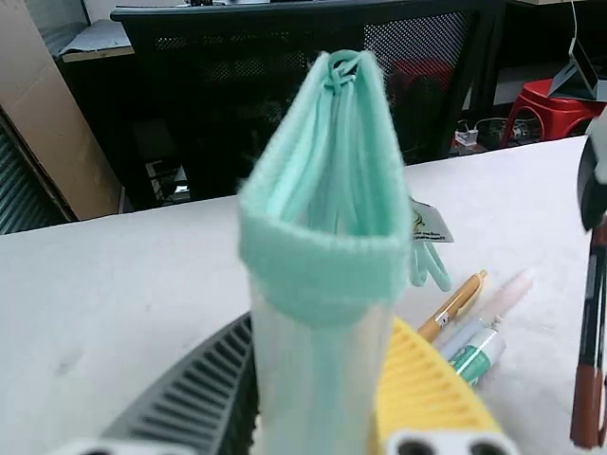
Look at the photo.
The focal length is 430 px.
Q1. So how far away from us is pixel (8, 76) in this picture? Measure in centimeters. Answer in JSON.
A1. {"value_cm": 86.7}

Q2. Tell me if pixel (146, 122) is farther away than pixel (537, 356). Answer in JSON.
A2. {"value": true}

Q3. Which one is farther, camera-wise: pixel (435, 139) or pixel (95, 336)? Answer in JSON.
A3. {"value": "pixel (435, 139)"}

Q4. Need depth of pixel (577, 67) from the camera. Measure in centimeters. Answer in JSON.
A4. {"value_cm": 143.6}

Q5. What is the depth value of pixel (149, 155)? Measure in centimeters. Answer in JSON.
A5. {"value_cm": 170.7}

